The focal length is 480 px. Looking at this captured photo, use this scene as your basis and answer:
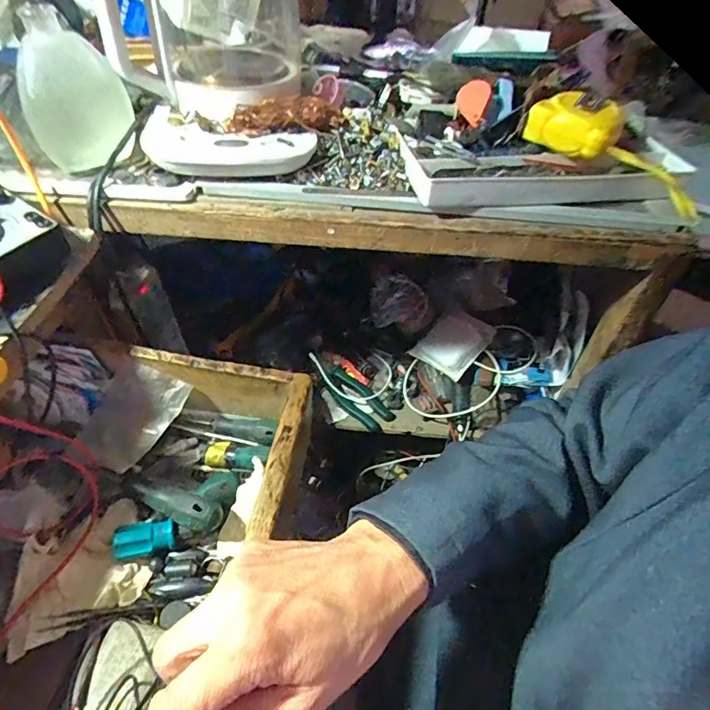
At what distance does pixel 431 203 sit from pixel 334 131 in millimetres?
140

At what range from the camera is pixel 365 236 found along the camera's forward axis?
45.9 cm

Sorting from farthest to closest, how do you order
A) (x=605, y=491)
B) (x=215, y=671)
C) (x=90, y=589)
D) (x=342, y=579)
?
(x=90, y=589), (x=605, y=491), (x=342, y=579), (x=215, y=671)

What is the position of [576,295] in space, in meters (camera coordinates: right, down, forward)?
(0.304, -0.082, 0.654)

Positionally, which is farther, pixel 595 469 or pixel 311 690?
pixel 595 469

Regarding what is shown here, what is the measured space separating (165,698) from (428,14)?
2530 millimetres

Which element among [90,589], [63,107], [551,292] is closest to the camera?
[90,589]

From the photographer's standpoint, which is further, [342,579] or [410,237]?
[410,237]

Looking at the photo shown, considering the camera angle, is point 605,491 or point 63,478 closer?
point 605,491

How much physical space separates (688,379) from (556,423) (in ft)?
0.35

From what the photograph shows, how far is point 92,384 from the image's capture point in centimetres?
45.4

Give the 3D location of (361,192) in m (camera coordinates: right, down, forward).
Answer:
(0.006, -0.156, 0.457)

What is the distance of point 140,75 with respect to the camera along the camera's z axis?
0.46 metres

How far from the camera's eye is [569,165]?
0.47 metres

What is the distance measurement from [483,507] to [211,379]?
28.3cm

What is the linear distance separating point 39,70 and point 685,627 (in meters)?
0.59

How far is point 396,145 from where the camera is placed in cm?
48.4

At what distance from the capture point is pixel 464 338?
2.435ft

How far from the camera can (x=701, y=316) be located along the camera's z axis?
48.1 centimetres

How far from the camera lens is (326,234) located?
45.9cm

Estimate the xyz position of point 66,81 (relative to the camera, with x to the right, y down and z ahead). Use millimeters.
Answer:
(-263, -249, 433)

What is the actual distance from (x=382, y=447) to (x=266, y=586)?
73.4 cm

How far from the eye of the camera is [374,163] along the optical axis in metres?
0.48
